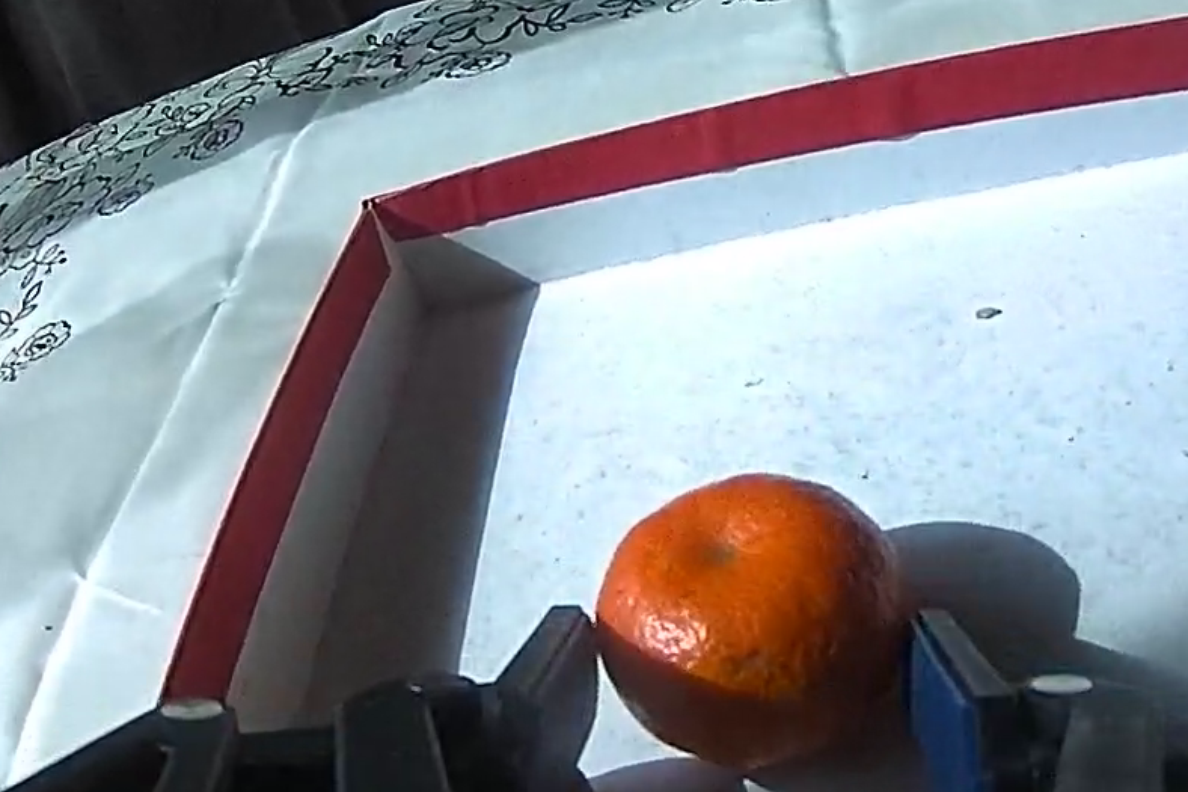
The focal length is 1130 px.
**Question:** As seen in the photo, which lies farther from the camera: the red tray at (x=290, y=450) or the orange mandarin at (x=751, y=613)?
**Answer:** It would be the red tray.

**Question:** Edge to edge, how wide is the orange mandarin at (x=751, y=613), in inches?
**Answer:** About 1.6 in across.

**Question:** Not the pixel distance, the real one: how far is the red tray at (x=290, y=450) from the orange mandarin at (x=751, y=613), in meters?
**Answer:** Roughly 0.121 m.

